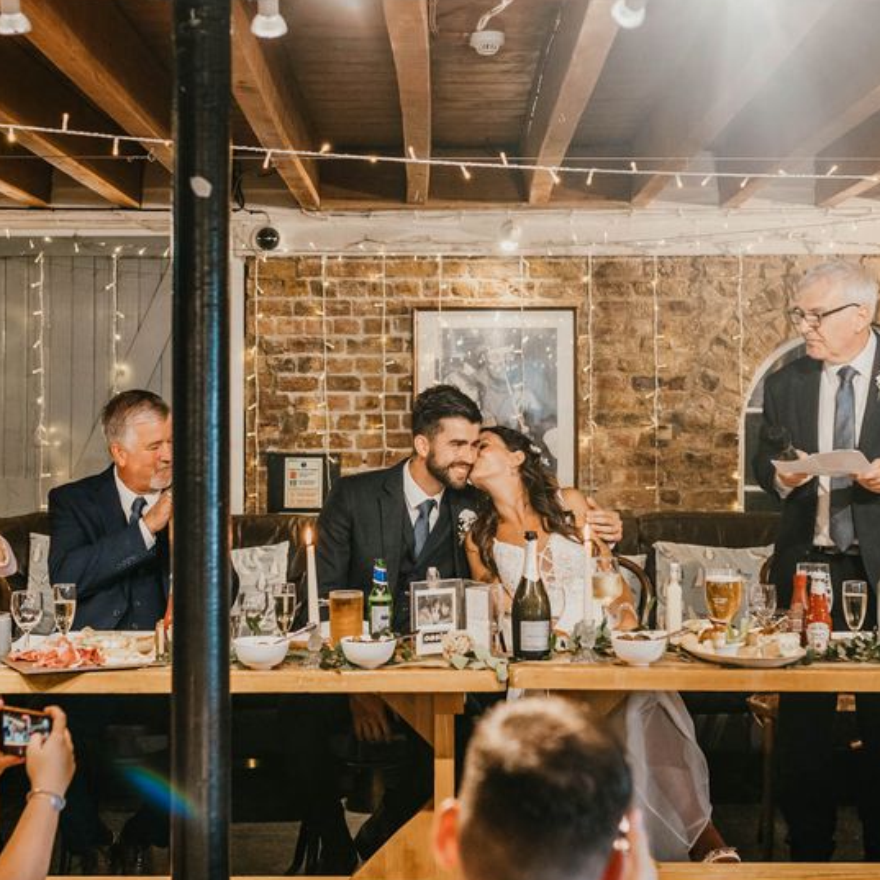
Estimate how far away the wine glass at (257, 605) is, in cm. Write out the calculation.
Edges: (257, 581), (257, 634)
Physical size: about 14.4 cm
Size in the image = 634 - 581 = 53 px
Focal length: about 1300 px
Depth = focal length * physical size / size in the image = 1300 * 14.4 / 53 = 353.2 cm
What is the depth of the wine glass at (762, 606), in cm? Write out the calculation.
Edges: (759, 581), (759, 626)
Physical size: about 12.7 cm
Size in the image = 626 - 581 = 45 px
Depth = focal length * physical size / size in the image = 1300 * 12.7 / 45 = 366.9 cm
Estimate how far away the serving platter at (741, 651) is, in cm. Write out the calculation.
Edges: (678, 647), (805, 657)
Physical size: about 33.2 cm
Size in the image = sqrt((805 - 678)^2 + (657 - 647)^2) = 127 px
Depth = focal length * physical size / size in the image = 1300 * 33.2 / 127 = 339.8 cm
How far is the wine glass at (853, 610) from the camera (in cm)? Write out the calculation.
Edges: (854, 580), (854, 634)
Physical size: about 15.1 cm
Size in the image = 634 - 580 = 54 px
Depth = focal length * physical size / size in the image = 1300 * 15.1 / 54 = 363.5 cm
